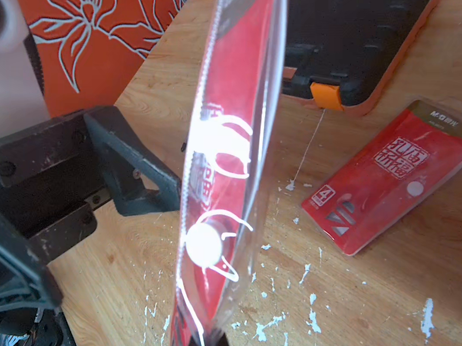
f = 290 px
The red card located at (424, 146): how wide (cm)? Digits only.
7.5

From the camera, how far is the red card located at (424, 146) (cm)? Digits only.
28.7

